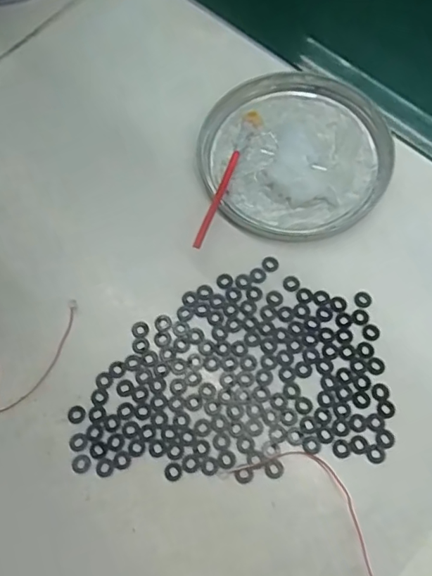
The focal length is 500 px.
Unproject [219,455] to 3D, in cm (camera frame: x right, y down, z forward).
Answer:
(0.2, 9.7, 28.3)

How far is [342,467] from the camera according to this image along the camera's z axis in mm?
279

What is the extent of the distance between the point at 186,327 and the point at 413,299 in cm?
14.5

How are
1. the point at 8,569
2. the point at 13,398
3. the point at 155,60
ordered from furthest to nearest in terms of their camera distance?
the point at 155,60 > the point at 13,398 > the point at 8,569

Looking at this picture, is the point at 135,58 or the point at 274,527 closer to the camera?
the point at 274,527

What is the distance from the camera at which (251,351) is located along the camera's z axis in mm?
307

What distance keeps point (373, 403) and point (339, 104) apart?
0.219m

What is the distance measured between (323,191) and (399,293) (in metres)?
0.086

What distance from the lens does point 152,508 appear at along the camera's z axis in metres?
0.272

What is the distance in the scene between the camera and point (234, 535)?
0.267 metres

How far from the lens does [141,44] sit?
0.409 meters

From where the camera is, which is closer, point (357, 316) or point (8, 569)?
point (8, 569)

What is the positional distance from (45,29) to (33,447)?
328 mm

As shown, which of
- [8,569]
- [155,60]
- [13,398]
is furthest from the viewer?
[155,60]

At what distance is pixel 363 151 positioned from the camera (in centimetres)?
36.3

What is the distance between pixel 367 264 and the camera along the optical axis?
329 mm

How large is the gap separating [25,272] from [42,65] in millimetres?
177

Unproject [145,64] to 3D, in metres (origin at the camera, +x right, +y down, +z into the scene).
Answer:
(-0.055, -0.173, 0.401)

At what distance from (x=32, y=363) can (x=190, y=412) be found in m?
0.102

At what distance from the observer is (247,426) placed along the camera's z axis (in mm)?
289

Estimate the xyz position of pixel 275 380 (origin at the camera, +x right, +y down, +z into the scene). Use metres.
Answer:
(0.036, 0.056, 0.299)

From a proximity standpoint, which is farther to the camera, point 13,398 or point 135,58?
point 135,58

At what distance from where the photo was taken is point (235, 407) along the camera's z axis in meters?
0.294
